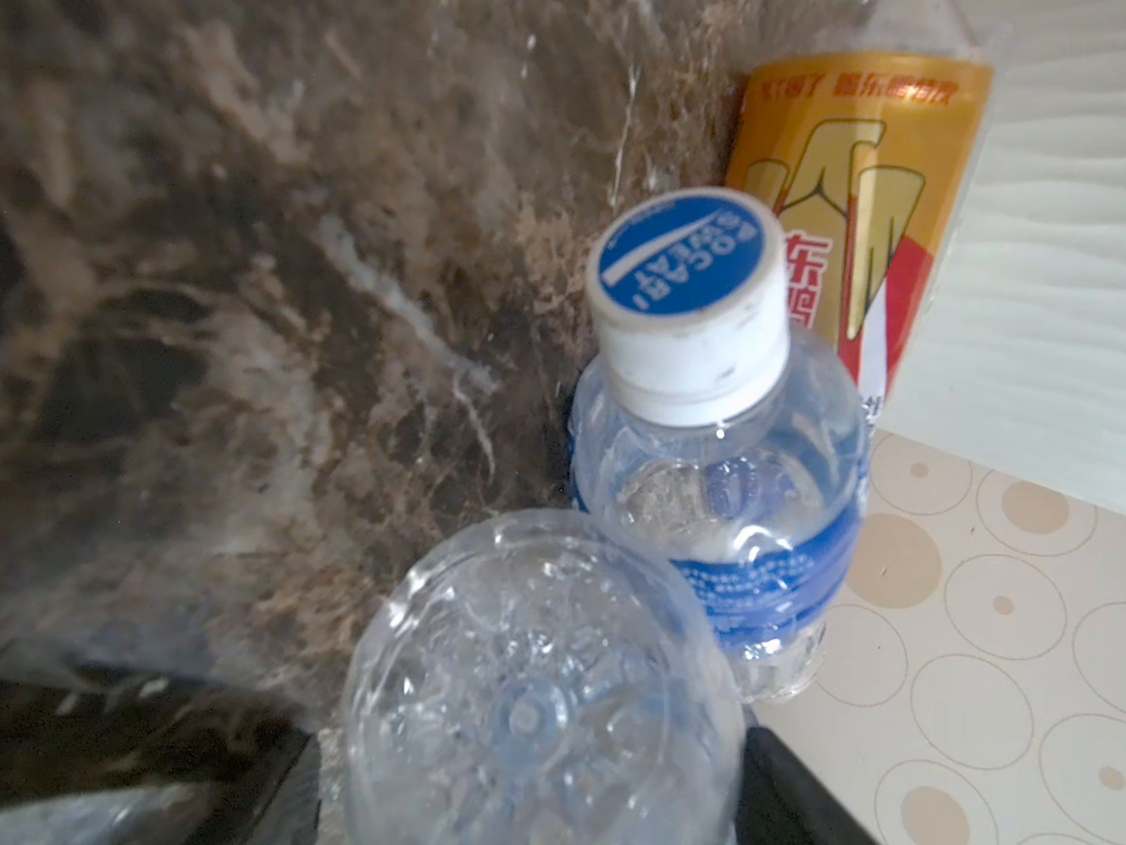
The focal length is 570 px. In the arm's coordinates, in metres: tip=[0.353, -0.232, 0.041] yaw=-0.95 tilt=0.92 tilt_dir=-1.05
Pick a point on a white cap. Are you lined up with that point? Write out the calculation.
White cap: pixel (689, 268)
Going straight down, the gripper lands at: (516, 764)
Gap right in the image ≈ 0.039 m
Gap up in the image ≈ 0.068 m
Image right, in the arm's axes = (cos(yaw), sin(yaw)) = (cos(-0.95), sin(-0.95)) = (0.582, -0.813)
Image up, in the arm's axes = (-sin(yaw), cos(yaw)) = (0.813, 0.582)
Move = gap right × image right + gap up × image up = 0.039 × (0.582, -0.813) + 0.068 × (0.813, 0.582) = (0.078, 0.008) m
New position = tip + move = (0.353, -0.232) + (0.078, 0.008) = (0.431, -0.224) m
Distance to move = √(0.078² + 0.008²) = 0.078 m
Lined up (within 0.02 m)? 0.078 ≥ 0.02, so no
